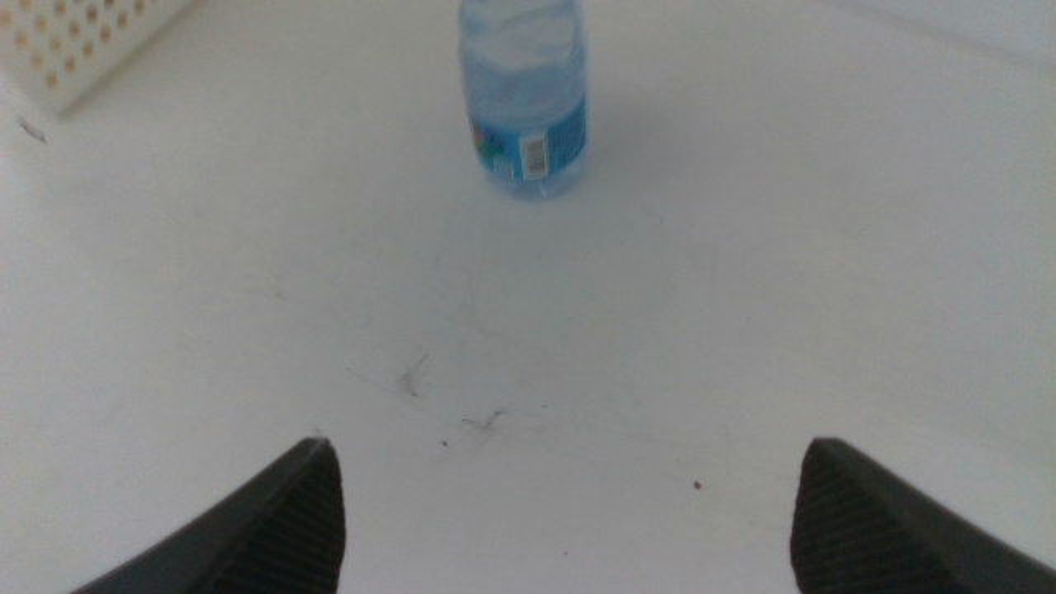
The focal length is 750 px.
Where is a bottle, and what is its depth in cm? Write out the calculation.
Pixel: (527, 99)
Edges: (466, 99), (588, 99)
Span in pixels = 588 - 466 = 122 px
Physical span ≈ 6.2 cm
Depth = focal length · physical span / span in pixels = 750 · 6.2 / 122 = 38.1 cm
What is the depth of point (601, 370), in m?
0.388
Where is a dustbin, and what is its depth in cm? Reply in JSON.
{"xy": [75, 40], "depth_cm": 47.9}
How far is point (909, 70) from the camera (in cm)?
47.1
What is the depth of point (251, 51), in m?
0.533
